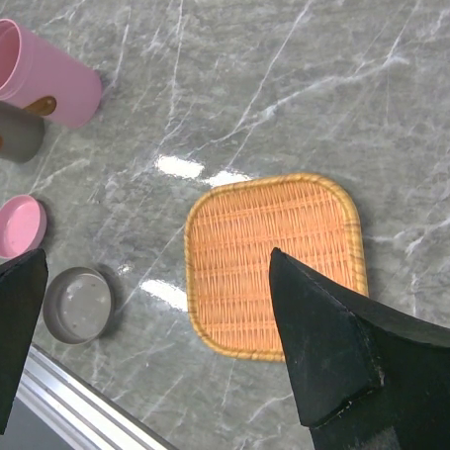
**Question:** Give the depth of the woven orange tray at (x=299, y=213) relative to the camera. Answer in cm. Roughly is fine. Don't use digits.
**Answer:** forty-three centimetres

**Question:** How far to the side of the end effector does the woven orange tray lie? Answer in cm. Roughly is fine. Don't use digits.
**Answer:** right fifteen centimetres

